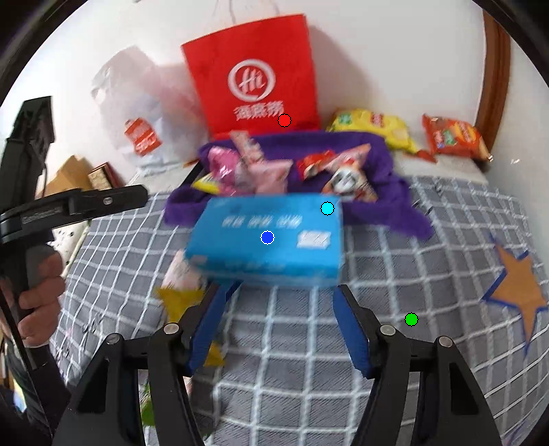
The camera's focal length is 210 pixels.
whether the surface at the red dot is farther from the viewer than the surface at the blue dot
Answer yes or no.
Yes.
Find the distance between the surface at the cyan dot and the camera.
Approximately 206 mm.
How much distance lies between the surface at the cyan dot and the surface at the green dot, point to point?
Approximately 146 mm.
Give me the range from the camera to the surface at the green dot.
Approximately 173 mm.
